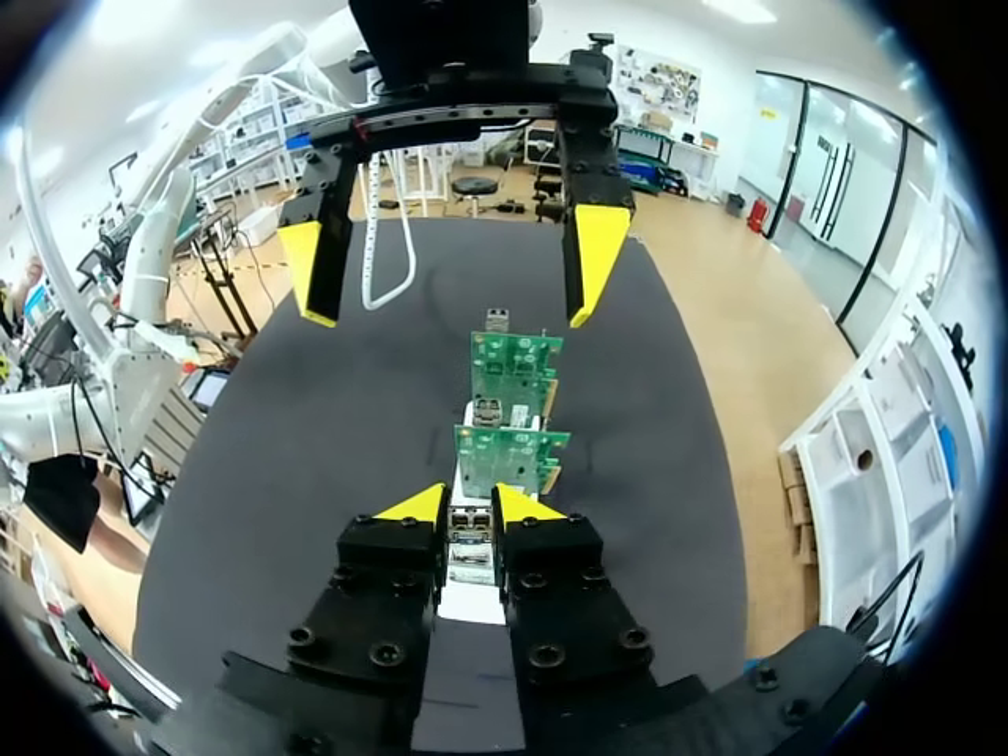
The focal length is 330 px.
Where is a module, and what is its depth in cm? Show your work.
Position in the image: (495, 455)
Opposite edges: (458, 461), (559, 467)
Size in pixels = sqrt((559 - 458)^2 + (467 - 461)^2) = 101 px
True size: about 6.7 cm
Distance = focal length * true size / size in pixels = 330 * 6.7 / 101 = 21.9 cm
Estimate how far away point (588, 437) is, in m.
0.340
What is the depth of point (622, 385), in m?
0.385
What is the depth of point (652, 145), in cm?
285.2
